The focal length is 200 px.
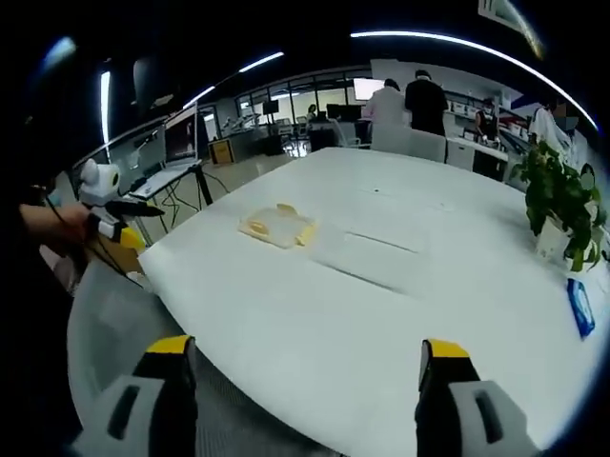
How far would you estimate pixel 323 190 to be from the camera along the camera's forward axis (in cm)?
60.9

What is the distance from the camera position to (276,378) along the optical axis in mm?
204

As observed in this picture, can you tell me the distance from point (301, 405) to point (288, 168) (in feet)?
2.934

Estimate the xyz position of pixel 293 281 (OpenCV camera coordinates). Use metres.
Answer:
(-0.023, 0.062, 0.332)

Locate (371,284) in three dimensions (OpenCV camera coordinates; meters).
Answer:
(0.104, 0.064, 0.307)

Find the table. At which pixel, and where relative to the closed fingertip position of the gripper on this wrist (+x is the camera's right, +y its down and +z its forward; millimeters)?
[380, 313], offset (95, 44, 134)

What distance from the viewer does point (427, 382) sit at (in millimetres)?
62

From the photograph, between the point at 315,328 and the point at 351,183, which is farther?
the point at 351,183

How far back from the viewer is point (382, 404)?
0.161m

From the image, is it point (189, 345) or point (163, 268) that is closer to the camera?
point (189, 345)

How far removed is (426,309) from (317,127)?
168.78 inches

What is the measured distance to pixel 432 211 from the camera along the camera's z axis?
0.455m

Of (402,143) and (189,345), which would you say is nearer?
(189,345)

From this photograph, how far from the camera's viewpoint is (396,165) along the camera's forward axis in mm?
789

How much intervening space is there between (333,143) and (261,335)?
12.920ft

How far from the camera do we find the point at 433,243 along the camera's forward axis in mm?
361

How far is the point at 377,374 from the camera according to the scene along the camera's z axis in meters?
0.193

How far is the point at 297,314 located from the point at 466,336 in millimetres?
257
